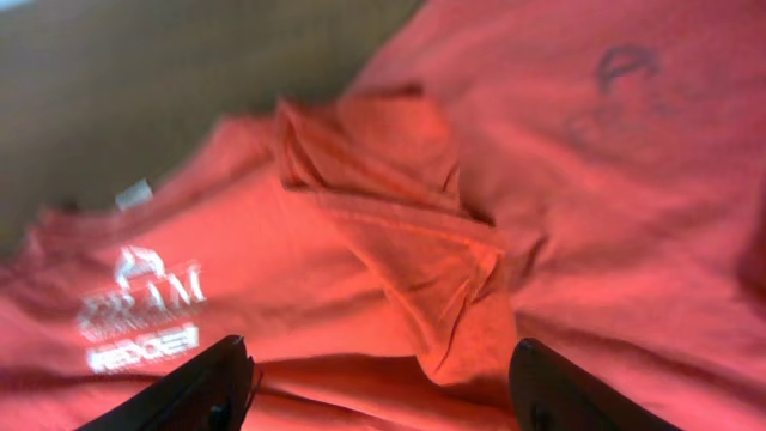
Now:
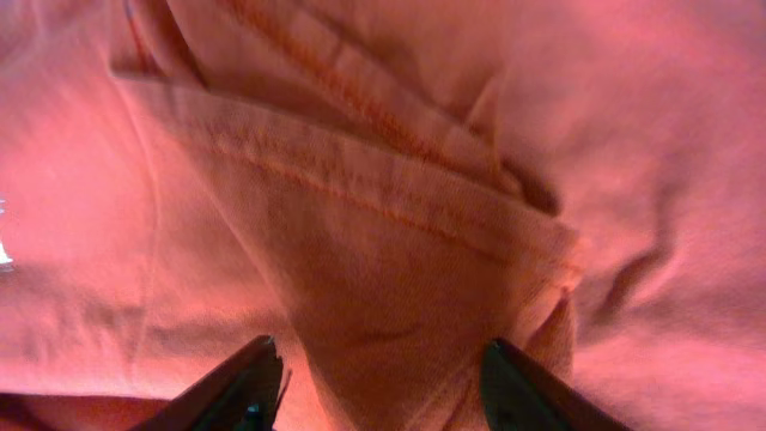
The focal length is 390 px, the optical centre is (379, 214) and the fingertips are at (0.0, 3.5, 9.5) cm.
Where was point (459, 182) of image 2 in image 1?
[446, 216]
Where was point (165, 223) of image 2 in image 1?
[304, 261]
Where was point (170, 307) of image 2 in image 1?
[311, 300]
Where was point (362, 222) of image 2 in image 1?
[408, 239]
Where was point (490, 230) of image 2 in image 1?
[461, 233]
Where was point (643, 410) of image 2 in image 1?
[556, 318]
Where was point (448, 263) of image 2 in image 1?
[446, 250]
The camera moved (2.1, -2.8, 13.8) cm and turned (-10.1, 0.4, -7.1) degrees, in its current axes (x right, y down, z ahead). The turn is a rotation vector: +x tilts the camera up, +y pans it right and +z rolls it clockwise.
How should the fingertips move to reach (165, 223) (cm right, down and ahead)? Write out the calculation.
Same point in image 1: (304, 261)
Lens distortion: small
With the camera's turn undone = (304, 261) rotated by (10.1, -0.4, 7.1) degrees = (300, 182)
Shift in x = 300 - 165 = 135 px
Pixels from centre = 300 - 379 = -79 px
Depth = (focal length × move right - pixels from centre × move ahead) / shift = (390 × 2.1 - (-79) × 13.8) / 135 = (819 - (-1090.2)) / 135 = 1909.2 / 135 = 14.1 cm
Right of the camera = (x - centre x) × depth / focal length = (165 - 379) × 14.1 / 390 = -7.7 cm
Down from the camera = (y - centre y) × depth / focal length = (223 - 214) × 14.1 / 390 = 0.3 cm
From the fingertips = (right, down, depth) - fingertips = (-7.7, 0.3, 14.1) - (0.0, 3.5, 9.5) = (-7.7, -3.2, 4.6) cm
Between the fingers? no
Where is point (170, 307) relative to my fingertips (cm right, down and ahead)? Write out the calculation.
Same point in image 1: (311, 300)
Lens distortion: small
With the camera's turn undone = (311, 300) rotated by (10.1, -0.4, 7.1) degrees = (304, 221)
Shift in x = 304 - 170 = 134 px
Pixels from centre = 304 - 379 = -75 px
Depth = (focal length × move right - pixels from centre × move ahead) / shift = (390 × 2.1 - (-75) × 13.8) / 134 = (819 - (-1035)) / 134 = 1854 / 134 = 13.8 cm
Right of the camera = (x - centre x) × depth / focal length = (170 - 379) × 13.8 / 390 = -7.4 cm
Down from the camera = (y - centre y) × depth / focal length = (307 - 214) × 13.8 / 390 = 3.3 cm
From the fingertips = (right, down, depth) - fingertips = (-7.4, 3.3, 13.8) - (0.0, 3.5, 9.5) = (-7.4, -0.2, 4.3) cm
Between the fingers? no
